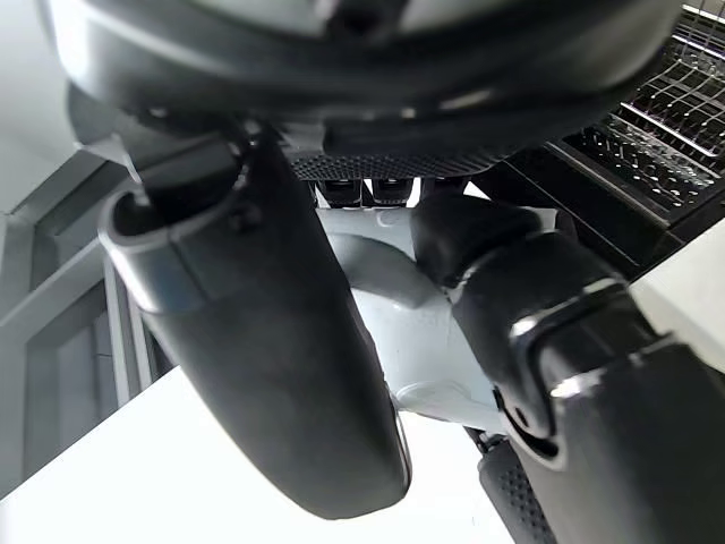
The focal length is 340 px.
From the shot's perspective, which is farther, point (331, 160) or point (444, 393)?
point (444, 393)

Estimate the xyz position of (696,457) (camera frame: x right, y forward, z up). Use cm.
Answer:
(4.5, 4.5, -2.5)

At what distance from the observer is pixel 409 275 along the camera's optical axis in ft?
0.325

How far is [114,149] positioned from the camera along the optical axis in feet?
0.154

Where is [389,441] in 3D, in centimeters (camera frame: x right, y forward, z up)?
(0.4, 7.1, -3.4)

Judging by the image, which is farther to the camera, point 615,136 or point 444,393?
point 615,136

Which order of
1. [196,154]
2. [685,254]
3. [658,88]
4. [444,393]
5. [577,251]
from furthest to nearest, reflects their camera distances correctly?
[658,88] → [685,254] → [444,393] → [577,251] → [196,154]

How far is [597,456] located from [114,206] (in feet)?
0.265

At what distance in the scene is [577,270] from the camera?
6.6 centimetres

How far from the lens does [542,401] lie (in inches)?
2.48

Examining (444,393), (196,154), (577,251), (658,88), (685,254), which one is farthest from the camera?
(658,88)

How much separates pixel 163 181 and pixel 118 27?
1.7cm

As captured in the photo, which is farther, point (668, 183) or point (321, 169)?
point (668, 183)

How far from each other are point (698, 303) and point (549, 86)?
0.380 m

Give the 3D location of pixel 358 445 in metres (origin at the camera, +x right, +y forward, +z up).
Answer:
(-0.002, 0.067, -0.033)

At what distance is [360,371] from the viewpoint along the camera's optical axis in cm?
6.3

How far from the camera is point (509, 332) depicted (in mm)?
67

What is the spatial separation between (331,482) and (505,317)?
0.048 m

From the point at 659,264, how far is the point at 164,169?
16.84 inches

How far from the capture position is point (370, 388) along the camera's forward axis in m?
0.066

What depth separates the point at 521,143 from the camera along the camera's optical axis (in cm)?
5.8

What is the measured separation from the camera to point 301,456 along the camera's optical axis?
65mm
